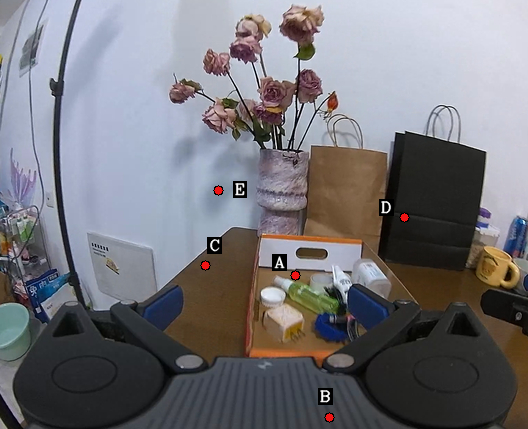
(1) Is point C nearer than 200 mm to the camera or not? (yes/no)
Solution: No.
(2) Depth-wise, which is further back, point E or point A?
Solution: Point E.
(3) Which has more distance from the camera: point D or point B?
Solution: Point D.
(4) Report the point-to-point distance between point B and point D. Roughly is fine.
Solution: Roughly 631 mm.
